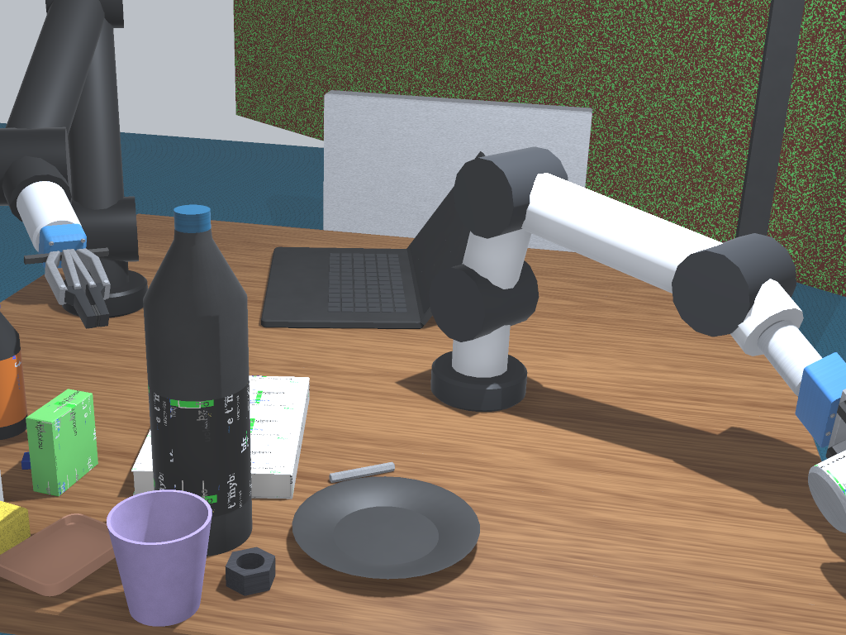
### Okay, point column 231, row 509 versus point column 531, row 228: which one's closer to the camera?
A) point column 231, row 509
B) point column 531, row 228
A)

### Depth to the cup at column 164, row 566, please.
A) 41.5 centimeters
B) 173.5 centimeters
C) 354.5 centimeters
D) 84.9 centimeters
D)

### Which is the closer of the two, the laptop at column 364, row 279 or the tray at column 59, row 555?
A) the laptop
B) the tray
B)

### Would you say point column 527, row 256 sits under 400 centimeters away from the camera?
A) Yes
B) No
A)

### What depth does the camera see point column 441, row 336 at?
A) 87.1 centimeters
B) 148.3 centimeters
B)

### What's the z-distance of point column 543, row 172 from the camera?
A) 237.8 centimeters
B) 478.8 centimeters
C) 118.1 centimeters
C)

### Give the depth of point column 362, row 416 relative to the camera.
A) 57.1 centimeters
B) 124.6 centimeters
B)

